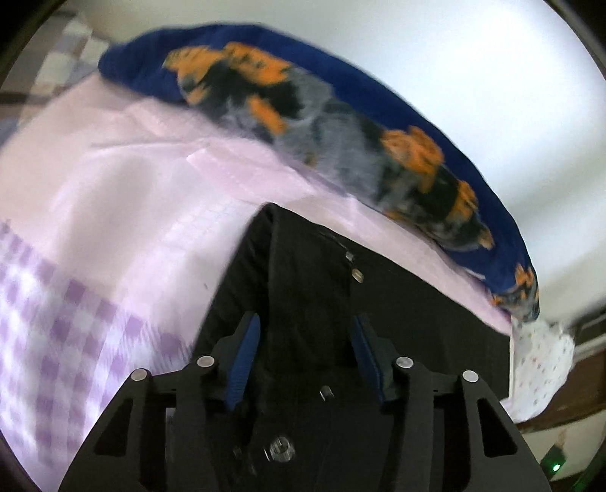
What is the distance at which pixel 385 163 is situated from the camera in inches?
8.17

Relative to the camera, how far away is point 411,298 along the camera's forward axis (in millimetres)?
209

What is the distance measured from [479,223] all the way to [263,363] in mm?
315

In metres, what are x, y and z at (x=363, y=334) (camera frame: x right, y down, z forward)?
(0.026, 0.034, 0.096)

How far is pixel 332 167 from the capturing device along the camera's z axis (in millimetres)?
212

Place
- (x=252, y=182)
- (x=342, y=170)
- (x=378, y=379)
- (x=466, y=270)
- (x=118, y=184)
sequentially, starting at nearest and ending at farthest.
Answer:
(x=378, y=379) → (x=118, y=184) → (x=252, y=182) → (x=342, y=170) → (x=466, y=270)

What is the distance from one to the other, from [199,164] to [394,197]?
0.653 feet

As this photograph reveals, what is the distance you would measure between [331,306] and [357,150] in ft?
0.477

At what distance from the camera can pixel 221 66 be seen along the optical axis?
0.467ft

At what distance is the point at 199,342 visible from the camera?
0.100 meters

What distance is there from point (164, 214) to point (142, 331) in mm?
67

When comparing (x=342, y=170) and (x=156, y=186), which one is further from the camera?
(x=342, y=170)

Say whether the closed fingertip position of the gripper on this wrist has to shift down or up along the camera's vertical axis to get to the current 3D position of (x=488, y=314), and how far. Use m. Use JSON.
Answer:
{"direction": "down", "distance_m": 0.088}

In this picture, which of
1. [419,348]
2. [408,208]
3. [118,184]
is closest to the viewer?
[118,184]

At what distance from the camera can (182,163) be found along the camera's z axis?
133mm

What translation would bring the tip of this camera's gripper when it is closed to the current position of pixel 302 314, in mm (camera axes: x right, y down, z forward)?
(-1, -1, 2)

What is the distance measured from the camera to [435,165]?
0.682 ft

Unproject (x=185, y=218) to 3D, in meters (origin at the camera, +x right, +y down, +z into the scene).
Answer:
(-0.071, -0.023, 0.124)

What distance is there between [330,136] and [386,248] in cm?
12.3

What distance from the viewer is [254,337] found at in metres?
0.106

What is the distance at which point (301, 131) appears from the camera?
186mm

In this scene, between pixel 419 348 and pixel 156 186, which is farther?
pixel 419 348

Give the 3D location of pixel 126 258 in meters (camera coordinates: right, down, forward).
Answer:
(-0.093, 0.001, 0.096)

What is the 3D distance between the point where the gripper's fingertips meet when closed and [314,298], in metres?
0.017

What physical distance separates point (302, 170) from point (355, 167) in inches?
2.08

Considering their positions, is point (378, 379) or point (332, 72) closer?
point (378, 379)

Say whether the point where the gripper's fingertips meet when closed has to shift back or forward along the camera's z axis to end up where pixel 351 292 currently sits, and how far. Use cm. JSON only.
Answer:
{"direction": "forward", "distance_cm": 3.6}
